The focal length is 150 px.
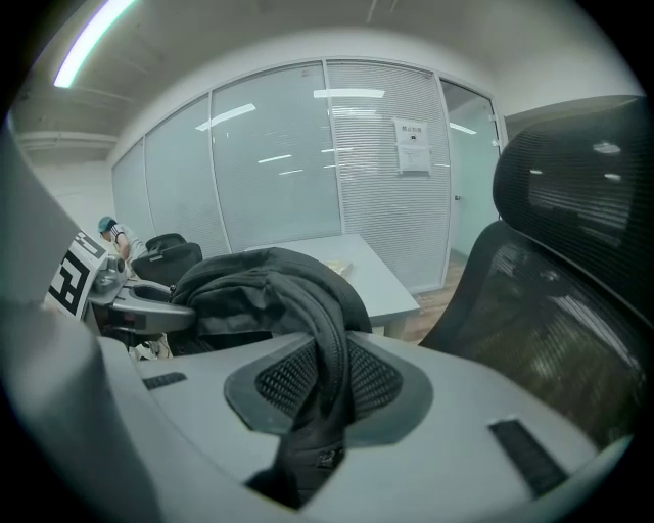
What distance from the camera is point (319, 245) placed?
1.048m

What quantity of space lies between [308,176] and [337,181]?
0.796ft

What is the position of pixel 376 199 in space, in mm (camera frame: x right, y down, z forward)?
(381, -486, 1220)

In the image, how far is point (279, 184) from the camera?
3.788 feet

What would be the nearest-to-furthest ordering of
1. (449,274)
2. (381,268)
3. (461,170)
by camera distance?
(381,268)
(461,170)
(449,274)

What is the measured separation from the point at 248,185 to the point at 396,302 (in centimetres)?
137.0

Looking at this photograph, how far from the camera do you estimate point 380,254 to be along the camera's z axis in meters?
1.391

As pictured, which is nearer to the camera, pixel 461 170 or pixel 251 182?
pixel 251 182

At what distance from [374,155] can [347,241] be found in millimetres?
756

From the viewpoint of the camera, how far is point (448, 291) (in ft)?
4.812

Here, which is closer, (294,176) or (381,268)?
(381,268)

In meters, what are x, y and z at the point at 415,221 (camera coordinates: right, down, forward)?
(0.771, -0.331, 1.287)

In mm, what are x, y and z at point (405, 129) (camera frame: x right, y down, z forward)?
(627, -1090, 1001)

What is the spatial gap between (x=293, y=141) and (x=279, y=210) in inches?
23.05

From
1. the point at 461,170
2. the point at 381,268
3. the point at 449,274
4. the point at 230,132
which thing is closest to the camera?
the point at 381,268

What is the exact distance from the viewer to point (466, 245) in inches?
62.80

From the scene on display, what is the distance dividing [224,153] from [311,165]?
2.621ft

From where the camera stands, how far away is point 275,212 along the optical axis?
4.049 feet

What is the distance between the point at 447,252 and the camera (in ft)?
4.602

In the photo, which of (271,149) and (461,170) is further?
(461,170)

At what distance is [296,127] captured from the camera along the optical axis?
0.996 metres

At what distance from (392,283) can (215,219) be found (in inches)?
60.94

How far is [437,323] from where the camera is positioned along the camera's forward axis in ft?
0.929
